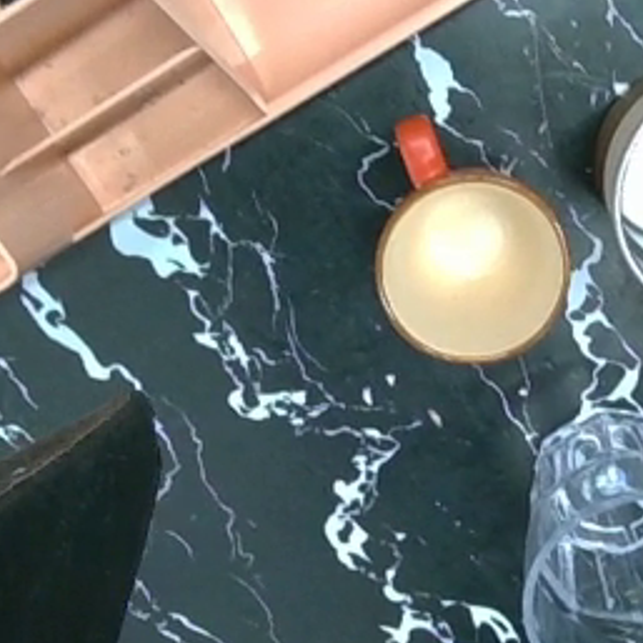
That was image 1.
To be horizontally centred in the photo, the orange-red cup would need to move left.
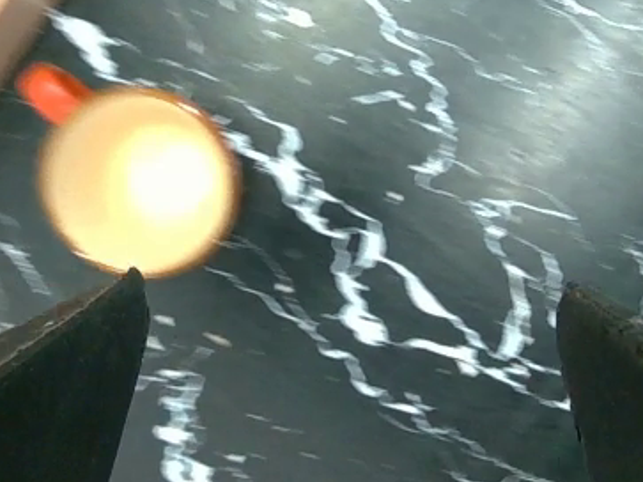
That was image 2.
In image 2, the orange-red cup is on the left.
